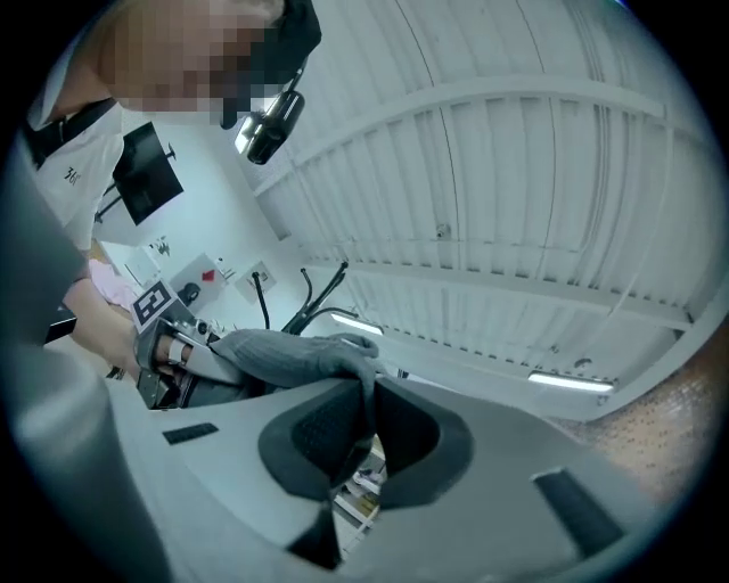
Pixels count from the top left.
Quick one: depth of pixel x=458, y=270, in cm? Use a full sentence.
In this image, the depth of pixel x=458, y=270 is roughly 159.6cm.
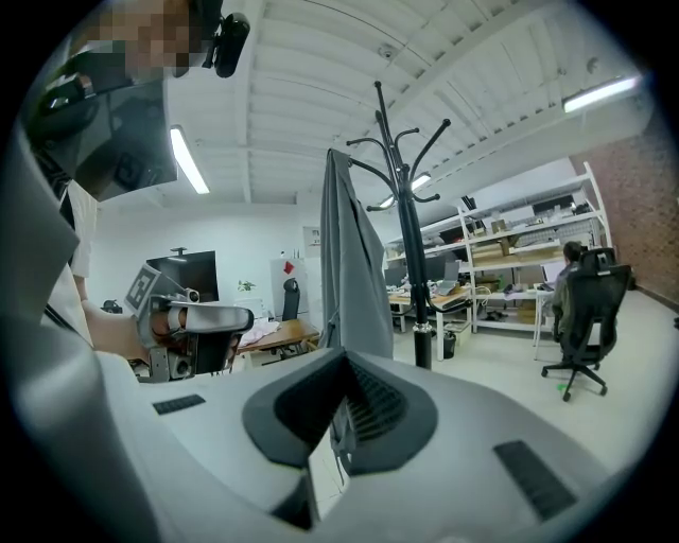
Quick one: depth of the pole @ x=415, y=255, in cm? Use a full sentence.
In this image, the depth of the pole @ x=415, y=255 is roughly 40.3cm.
